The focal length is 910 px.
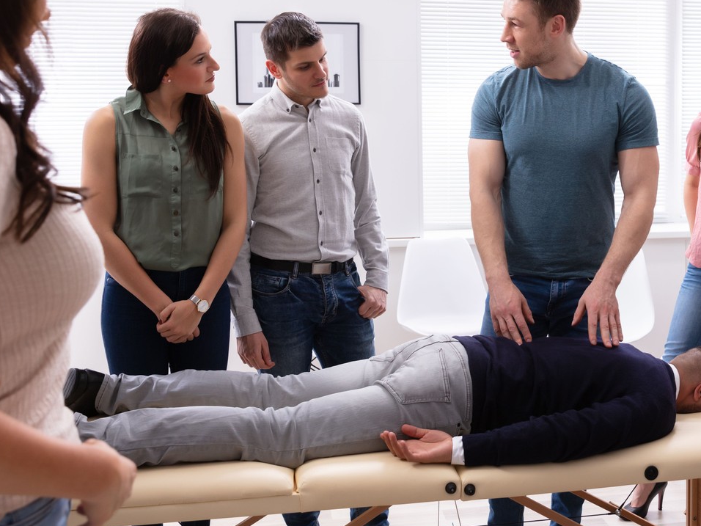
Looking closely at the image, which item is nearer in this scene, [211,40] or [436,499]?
[436,499]

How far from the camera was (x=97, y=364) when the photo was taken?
429 centimetres

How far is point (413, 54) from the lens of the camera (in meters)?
4.19

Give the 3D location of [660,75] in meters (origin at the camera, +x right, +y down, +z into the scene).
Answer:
(1.64, -0.99, 4.60)

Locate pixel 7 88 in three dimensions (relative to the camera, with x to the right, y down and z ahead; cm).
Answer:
(-30, -16, 85)

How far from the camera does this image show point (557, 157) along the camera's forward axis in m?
2.32

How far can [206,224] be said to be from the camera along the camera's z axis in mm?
2436

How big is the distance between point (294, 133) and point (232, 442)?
94cm

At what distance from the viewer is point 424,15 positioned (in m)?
4.51

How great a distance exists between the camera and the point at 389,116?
4.24m

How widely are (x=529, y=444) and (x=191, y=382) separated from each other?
0.79 meters

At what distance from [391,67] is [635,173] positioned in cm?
209

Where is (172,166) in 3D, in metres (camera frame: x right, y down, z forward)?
(-0.45, -0.25, 2.38)

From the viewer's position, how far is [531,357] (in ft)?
7.06

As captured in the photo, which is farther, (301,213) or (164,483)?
(301,213)

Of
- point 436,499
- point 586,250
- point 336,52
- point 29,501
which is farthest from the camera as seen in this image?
point 336,52

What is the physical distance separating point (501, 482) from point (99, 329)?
2.82 m

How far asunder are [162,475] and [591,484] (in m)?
0.88

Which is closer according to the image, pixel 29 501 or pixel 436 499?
pixel 29 501

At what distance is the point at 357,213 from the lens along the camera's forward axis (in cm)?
279

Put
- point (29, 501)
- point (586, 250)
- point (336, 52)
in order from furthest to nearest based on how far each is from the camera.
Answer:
point (336, 52), point (586, 250), point (29, 501)

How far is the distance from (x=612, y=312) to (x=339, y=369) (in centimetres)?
69

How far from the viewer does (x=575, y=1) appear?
2.27m
